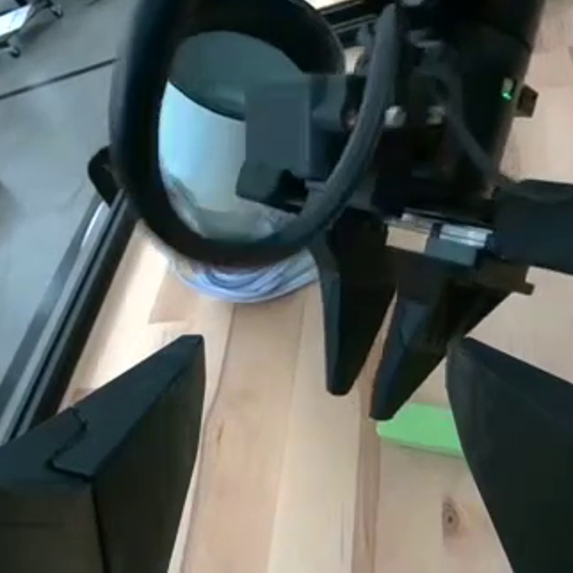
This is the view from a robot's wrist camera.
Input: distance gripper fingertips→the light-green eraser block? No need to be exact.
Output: around 22 centimeters
